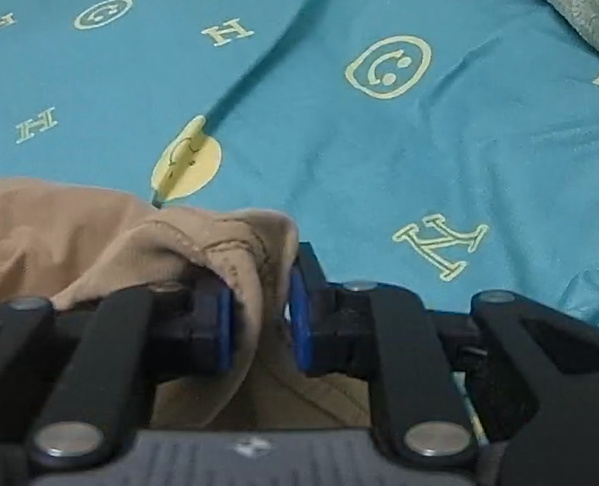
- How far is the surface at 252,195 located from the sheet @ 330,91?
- 12.7 cm
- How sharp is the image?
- It is somewhat soft and slightly grainy, but the main things are still easy to make out.
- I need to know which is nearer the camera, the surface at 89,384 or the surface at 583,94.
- the surface at 89,384
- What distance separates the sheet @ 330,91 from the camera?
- 46.4 cm
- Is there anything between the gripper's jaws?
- Yes, a fold of tan or beige fabric is between the jaws.
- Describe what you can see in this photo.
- A black gripper with blue pads inside its jaws reaches in from the bottom of the view, with a piece of tan or beige fabric at its jaws. Behind it is a teal-blue sheet printed with pale yellow smiley faces and letter shapes. A bit of greyish fuzzy material shows in the top right corner.
